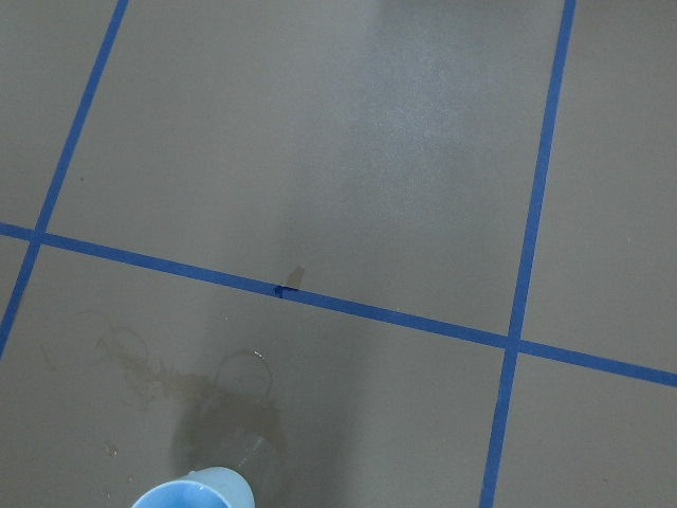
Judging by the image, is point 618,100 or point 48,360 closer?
point 48,360

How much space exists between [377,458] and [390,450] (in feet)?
0.040

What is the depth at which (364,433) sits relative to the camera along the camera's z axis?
0.376 metres

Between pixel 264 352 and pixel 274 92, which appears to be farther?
pixel 274 92

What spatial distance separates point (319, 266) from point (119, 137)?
21.1cm

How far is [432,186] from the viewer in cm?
41.1

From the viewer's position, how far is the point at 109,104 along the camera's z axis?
0.432 metres

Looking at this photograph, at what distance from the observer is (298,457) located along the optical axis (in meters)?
0.374

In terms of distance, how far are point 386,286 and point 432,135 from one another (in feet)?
0.446

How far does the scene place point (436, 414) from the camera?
378 millimetres

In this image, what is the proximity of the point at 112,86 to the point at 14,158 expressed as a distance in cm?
10.5

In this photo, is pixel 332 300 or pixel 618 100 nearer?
pixel 332 300

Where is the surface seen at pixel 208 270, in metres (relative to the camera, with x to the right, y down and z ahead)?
(-0.107, 0.015, 0.402)

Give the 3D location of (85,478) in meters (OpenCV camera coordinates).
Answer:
(-0.195, 0.175, 0.375)

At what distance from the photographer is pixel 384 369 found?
0.385 metres

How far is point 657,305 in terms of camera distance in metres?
0.389

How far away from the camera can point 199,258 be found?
40.4 cm
